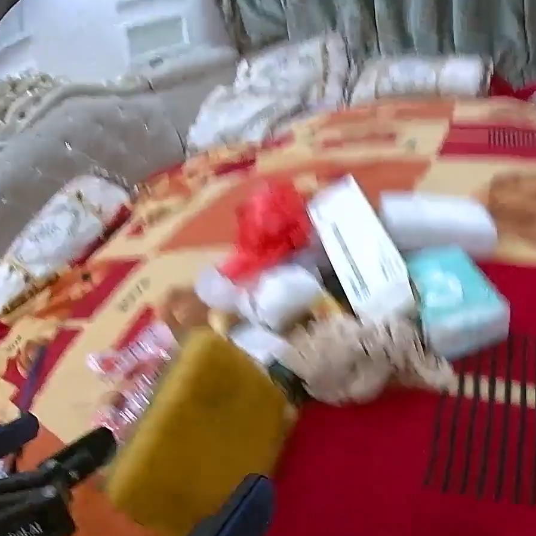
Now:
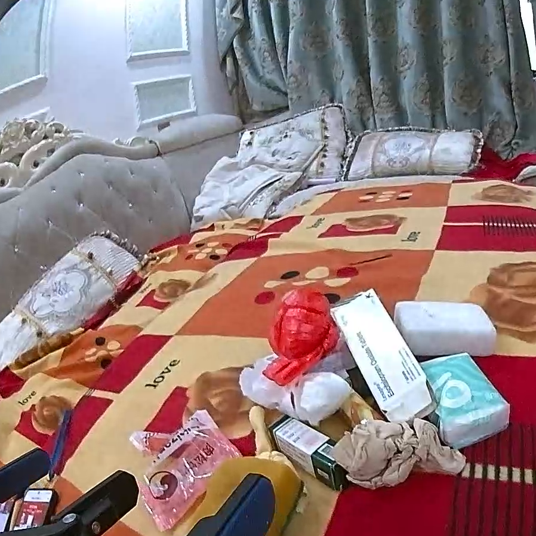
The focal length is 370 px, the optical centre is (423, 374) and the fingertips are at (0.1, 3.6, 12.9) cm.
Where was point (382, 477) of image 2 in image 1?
[346, 388]
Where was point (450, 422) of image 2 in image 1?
[435, 325]
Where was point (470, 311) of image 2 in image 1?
[467, 205]
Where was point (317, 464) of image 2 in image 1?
[275, 377]
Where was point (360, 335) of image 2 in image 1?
[335, 226]
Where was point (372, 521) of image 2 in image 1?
[338, 447]
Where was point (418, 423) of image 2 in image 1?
[396, 324]
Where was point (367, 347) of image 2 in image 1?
[342, 240]
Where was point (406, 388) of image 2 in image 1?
[384, 286]
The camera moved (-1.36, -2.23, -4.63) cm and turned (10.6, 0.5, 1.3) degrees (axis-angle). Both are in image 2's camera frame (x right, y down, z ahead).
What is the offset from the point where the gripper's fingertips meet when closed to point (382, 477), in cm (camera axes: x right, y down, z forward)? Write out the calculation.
Match in image 1: (346, 388)
Lens distortion: small
Without the rotation = (346, 388) rotated by (-10.6, -0.5, -1.3) degrees = (342, 460)
Parallax in x = 342 - 382 = -40 px
Pixels from centre = 342 - 423 = -81 px
Depth = (focal length * move right - pixels from centre * move ahead) / parallax = (370 * (-1.36) - (-81) * (-4.63)) / (-40) = (-503.2 - 375.03) / (-40) = -878.23 / (-40) = 22.0 cm
Right of the camera ≈ -2.5 cm
Down from the camera ≈ 6.3 cm
Offset = (right, down, depth) - fingertips = (-2.5, 6.3, 22.0) - (0.1, 3.6, 12.9) = (-2.6, 2.7, 9.1) cm
If I closed now, would that point be between the fingertips? no
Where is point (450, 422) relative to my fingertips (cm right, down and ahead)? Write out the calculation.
Match in image 1: (435, 325)
Lens distortion: small
Without the rotation = (435, 325) rotated by (-10.6, -0.5, -1.3) degrees = (431, 394)
Parallax in y = 394 - 422 = -28 px
Pixels from centre = 394 - 374 = 20 px
Depth = (focal length * move down - pixels from centre * move ahead) / parallax = (370 * (-2.23) - 20 * (-4.63)) / (-28) = (-825.1 - (-92.6)) / (-28) = -732.5 / (-28) = 26.2 cm
Right of the camera = (x - centre x) * depth / focal length = (450 - 423) * 26.2 / 370 = 1.9 cm
Down from the camera = (y - centre y) * depth / focal length = (422 - 374) * 26.2 / 370 = 3.4 cm
Offset = (right, down, depth) - fingertips = (1.9, 3.4, 26.2) - (0.1, 3.6, 12.9) = (1.8, -0.2, 13.3) cm
If I closed now, would that point be between the fingertips? no
